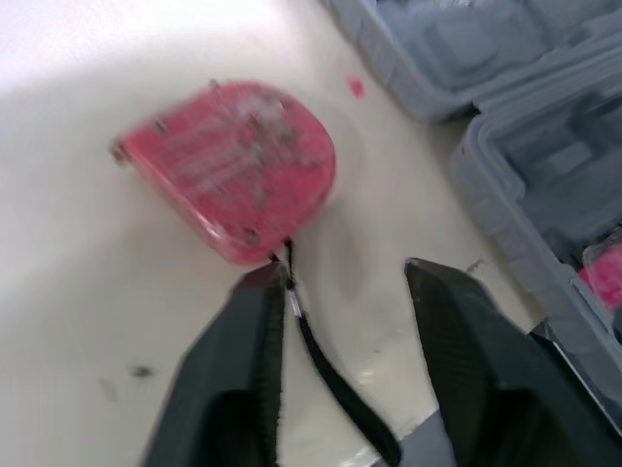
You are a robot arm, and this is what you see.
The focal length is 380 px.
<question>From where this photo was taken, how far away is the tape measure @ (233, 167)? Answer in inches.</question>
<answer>4.6</answer>
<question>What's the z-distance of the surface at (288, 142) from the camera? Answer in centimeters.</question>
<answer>12.5</answer>
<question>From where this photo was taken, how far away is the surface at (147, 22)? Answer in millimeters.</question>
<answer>136</answer>
